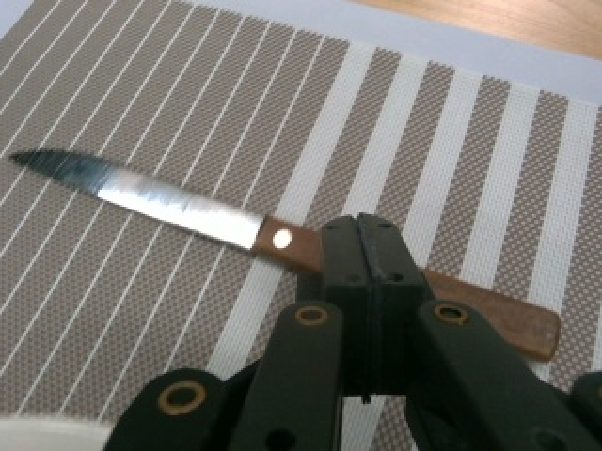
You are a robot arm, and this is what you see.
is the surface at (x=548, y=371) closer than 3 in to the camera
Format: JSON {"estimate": false}
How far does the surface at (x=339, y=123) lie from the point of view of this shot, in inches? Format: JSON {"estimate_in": 6.3}
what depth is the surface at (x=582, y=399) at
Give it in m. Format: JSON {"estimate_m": 0.054}
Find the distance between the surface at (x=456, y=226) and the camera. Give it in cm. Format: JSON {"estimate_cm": 14.1}
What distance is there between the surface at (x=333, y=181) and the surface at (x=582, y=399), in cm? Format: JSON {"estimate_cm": 10.8}
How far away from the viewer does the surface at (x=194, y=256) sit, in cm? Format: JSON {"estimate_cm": 14.6}
